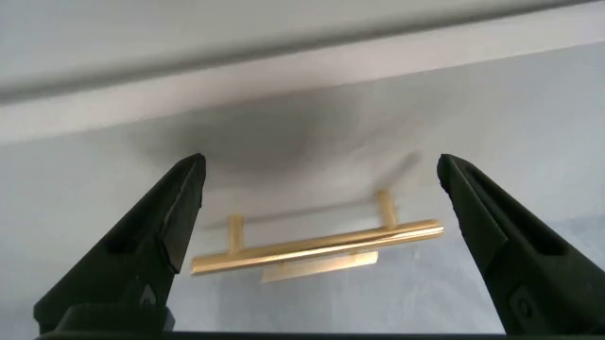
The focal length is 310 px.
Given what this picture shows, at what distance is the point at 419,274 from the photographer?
0.61m

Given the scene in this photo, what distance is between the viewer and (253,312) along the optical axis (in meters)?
0.62

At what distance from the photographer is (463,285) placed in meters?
0.59

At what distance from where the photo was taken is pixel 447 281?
601mm

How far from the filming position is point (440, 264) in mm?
615

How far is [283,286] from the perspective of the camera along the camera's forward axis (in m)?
0.64

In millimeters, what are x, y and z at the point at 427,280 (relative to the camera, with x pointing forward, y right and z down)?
(606, 249, 221)

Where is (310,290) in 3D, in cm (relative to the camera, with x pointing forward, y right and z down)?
(62.6, 1.9, 24.7)

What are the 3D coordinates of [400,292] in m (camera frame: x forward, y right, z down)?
(0.604, 0.194, 0.243)

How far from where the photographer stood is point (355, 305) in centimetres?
60.5

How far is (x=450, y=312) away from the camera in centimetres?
58.0

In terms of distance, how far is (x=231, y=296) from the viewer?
63.9 centimetres
